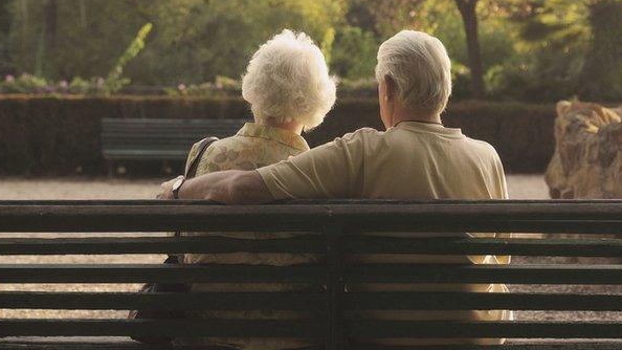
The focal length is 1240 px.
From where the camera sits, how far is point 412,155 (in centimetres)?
360

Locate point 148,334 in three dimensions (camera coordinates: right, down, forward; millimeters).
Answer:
(-467, 458, 3558)

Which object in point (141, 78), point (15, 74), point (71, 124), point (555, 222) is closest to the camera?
point (555, 222)

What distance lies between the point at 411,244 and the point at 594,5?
20.7 metres

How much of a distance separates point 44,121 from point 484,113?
6456 mm

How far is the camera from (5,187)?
1607cm

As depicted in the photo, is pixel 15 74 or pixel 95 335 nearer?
pixel 95 335

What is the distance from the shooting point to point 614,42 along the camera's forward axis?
22508 mm

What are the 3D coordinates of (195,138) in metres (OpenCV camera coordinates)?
(-1.64, -0.51, 17.68)

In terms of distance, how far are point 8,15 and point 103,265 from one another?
137ft

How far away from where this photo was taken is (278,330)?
3520 millimetres

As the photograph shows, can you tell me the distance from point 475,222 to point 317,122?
29.6 inches

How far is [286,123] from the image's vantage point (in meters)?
3.87

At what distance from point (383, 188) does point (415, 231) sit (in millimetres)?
246

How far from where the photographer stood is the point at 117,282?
346cm

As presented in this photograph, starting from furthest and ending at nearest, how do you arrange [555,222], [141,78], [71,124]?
[141,78] → [71,124] → [555,222]

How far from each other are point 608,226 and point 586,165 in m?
5.75

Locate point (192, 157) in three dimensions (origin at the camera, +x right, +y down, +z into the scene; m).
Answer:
(-0.37, -0.05, 3.91)

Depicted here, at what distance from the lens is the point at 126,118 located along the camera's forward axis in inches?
710

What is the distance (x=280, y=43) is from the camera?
3.88 meters

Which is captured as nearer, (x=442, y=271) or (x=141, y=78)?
(x=442, y=271)

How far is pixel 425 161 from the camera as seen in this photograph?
3612 mm

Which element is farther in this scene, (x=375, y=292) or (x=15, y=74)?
(x=15, y=74)
